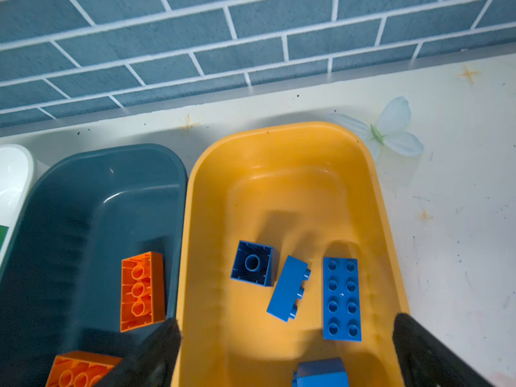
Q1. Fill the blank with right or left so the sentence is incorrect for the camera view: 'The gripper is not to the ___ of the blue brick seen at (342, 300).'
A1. left

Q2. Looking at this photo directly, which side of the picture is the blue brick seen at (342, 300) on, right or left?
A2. right

